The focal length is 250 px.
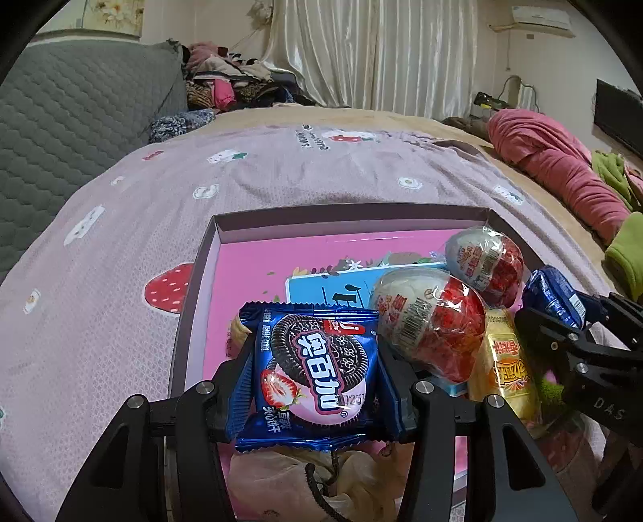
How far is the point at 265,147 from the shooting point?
411 mm

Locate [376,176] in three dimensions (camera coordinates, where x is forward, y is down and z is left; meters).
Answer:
(0.322, -0.139, -0.083)

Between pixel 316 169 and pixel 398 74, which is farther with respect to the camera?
pixel 398 74

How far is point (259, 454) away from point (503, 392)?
126 mm

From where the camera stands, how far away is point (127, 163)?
0.417m

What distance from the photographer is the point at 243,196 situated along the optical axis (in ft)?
0.884

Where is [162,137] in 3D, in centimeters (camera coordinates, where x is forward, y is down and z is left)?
(71.6, -53.7, 60.0)

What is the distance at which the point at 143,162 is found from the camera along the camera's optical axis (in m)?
0.404

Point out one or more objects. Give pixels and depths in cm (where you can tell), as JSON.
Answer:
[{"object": "yellow snack pack", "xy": [504, 368], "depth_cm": 10.3}, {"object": "blue strawberry cookie packet", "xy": [316, 376], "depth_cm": 9.1}, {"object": "light-blue card", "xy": [318, 283], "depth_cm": 18.8}, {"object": "mauve strawberry-print blanket", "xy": [121, 257], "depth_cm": 19.5}, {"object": "crumpled beige bag", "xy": [306, 478]}, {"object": "rolled pink quilt", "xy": [563, 165]}]

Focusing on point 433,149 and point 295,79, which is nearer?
point 433,149

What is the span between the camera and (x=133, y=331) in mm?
143

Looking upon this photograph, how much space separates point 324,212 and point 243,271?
0.291ft

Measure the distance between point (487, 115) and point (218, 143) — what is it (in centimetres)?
288.8

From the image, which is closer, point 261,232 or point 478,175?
point 261,232

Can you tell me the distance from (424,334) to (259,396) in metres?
0.079

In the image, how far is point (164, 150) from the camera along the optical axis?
462 mm

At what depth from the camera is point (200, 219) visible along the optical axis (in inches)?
9.46

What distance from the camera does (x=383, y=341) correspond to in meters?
0.106
